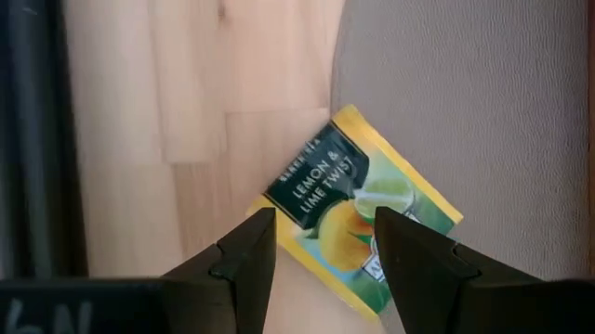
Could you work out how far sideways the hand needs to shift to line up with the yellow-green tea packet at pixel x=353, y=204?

right by 1.3 centimeters

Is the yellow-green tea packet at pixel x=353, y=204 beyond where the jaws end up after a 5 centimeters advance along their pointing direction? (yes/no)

no

